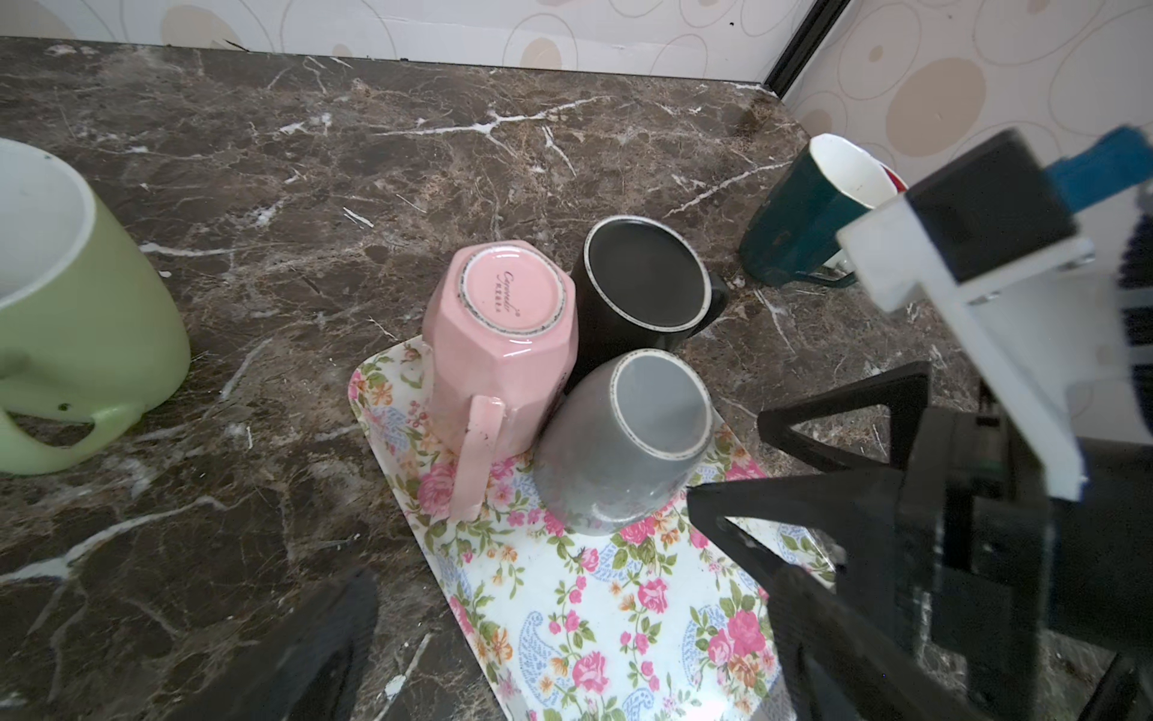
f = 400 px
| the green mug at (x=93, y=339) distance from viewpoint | 161 millimetres. |
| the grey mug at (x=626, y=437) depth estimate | 174 millimetres. |
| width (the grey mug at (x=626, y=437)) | 66 millimetres. |
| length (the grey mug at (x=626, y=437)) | 109 millimetres. |
